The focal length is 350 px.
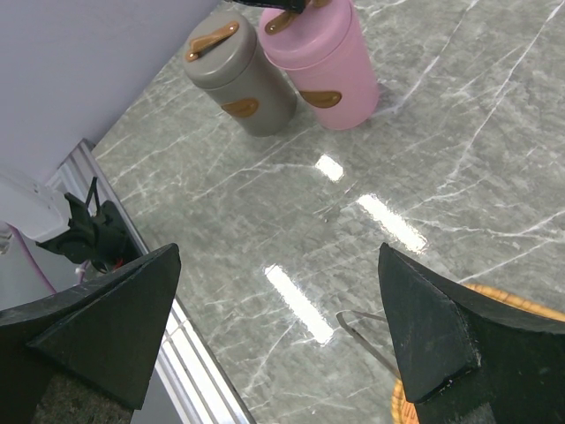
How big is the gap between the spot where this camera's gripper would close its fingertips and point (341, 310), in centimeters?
32.9

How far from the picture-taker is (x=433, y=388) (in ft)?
0.299

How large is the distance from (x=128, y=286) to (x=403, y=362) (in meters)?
0.091

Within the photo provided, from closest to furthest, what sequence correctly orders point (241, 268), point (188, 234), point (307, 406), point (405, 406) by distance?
point (405, 406), point (307, 406), point (241, 268), point (188, 234)

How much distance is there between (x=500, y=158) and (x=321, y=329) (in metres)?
0.312

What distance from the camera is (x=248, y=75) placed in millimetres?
451

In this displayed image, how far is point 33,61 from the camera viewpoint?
2.043 ft

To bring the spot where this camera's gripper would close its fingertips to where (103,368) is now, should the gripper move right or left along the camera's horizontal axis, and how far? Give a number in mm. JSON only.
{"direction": "left", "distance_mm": 43}

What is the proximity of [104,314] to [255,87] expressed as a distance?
0.429 metres

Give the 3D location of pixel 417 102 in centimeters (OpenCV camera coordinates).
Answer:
(18.1, -15.1, 48.8)

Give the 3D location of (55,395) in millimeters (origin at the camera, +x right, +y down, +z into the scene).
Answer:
(-49, 39, 72)

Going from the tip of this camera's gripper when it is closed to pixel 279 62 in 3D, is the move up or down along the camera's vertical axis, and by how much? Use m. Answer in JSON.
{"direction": "up", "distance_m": 0.187}

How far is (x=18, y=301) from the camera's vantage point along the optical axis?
716 mm

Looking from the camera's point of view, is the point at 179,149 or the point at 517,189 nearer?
the point at 517,189

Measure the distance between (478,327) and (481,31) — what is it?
54.3 cm

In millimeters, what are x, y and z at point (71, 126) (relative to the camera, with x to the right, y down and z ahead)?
(-468, -180, 741)

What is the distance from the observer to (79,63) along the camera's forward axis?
0.668 meters

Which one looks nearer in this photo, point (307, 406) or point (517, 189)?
point (517, 189)

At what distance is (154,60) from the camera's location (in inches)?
29.49

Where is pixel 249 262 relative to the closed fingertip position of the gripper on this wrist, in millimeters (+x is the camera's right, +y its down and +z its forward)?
(-54, 61, 374)

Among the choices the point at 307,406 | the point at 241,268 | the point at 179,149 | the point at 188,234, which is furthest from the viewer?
the point at 179,149

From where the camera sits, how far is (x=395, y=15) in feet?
1.776

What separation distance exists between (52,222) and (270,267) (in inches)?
12.28

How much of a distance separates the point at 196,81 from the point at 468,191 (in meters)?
0.375

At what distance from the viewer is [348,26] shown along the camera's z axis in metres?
0.371

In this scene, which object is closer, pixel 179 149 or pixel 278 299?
pixel 278 299

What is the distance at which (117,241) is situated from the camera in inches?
23.70
